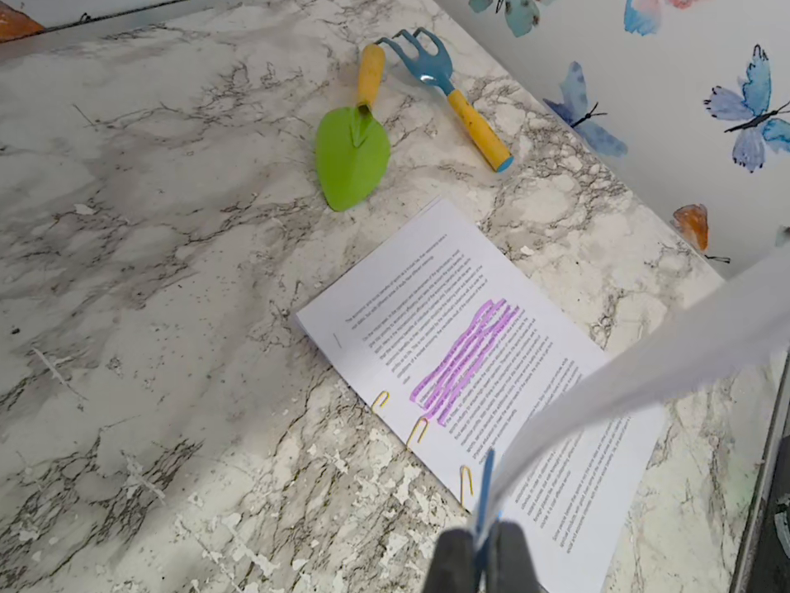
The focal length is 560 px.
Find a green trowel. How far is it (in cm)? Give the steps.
Position in the image: (350, 138)
Endpoints: (318, 129), (381, 126)
Apparent span = √((381 − 318)² + (129 − 126)²) = 63 px
Real span ≈ 6.1 cm
Distance = focal length × real span / apparent span = 560 × 6.1 / 63 = 54.2 cm
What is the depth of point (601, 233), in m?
0.651
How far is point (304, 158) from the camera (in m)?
0.519
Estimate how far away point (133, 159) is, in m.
0.443
